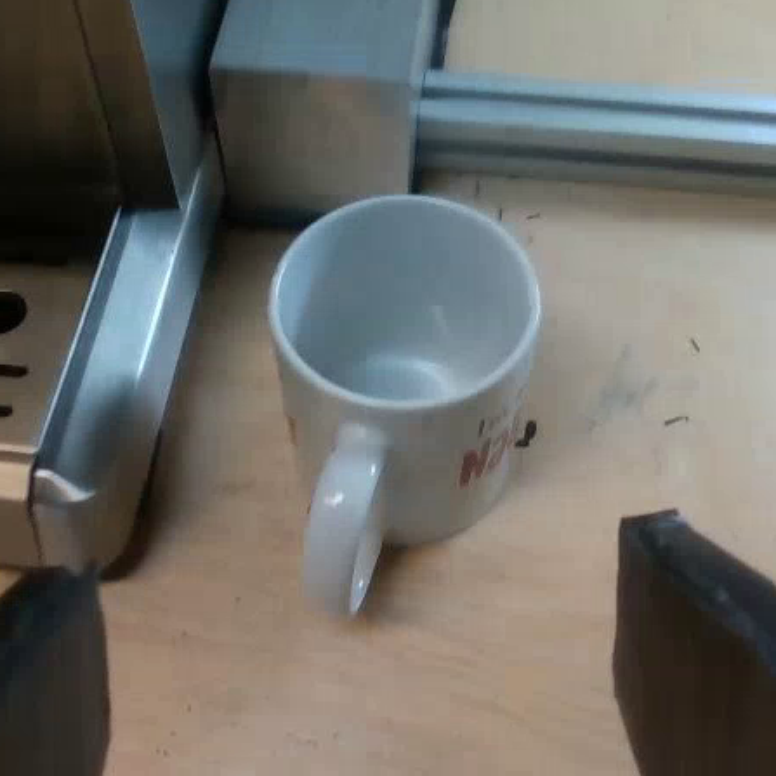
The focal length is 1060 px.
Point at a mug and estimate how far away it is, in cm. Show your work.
Position in the image: (405, 304)
Opposite edges: (389, 197), (435, 539)
Span in the image = √((435 − 389)² + (539 − 197)²) = 345 px
Physical span ≈ 12.0 cm
Depth = focal length × physical span ÷ span in the image = 1060 × 12.0 ÷ 345 = 36.9 cm
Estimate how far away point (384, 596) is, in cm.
36.8
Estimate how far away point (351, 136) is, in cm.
41.5
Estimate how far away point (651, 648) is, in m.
0.105
